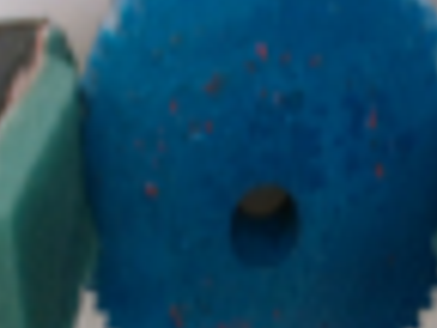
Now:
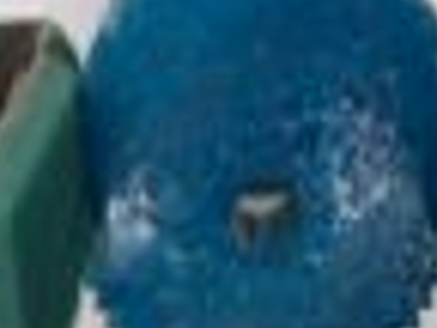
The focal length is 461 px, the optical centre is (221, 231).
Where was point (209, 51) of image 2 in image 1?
moved
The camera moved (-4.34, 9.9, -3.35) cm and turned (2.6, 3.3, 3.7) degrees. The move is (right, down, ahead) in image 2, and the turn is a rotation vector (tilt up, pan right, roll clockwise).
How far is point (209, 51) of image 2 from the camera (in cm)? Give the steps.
In image 1: it moved, so can't triangulate
Depth: about 9.7 cm
